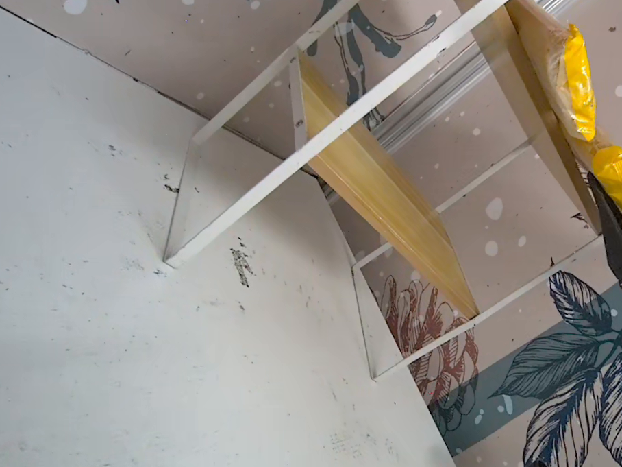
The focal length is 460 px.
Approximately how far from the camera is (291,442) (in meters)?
0.416

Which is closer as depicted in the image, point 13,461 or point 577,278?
point 13,461

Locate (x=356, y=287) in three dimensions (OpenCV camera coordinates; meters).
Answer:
(0.074, 0.079, 0.717)

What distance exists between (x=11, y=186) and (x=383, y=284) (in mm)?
558

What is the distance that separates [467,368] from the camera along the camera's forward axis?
0.703 meters

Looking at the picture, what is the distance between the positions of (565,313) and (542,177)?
0.205 metres

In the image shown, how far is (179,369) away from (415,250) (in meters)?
0.234

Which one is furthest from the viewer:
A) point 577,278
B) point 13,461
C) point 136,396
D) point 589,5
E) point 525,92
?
point 589,5

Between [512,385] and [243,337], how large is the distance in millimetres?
436

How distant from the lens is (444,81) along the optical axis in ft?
2.602

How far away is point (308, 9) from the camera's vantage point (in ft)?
2.111

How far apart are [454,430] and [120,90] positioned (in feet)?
2.010

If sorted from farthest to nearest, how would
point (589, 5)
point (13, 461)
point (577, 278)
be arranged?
1. point (589, 5)
2. point (577, 278)
3. point (13, 461)

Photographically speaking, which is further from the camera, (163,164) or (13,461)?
(163,164)

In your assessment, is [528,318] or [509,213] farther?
[509,213]

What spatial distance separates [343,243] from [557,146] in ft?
1.427

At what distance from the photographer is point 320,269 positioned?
2.149ft

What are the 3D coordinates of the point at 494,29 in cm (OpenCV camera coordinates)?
(14.2, -14.7, 34.7)

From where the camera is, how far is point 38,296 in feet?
1.122

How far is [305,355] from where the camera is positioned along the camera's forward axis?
513mm

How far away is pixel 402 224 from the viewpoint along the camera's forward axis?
1.566 feet

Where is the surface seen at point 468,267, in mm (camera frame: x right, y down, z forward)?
(261, 52, 729)

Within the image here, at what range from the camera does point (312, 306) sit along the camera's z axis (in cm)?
58.2
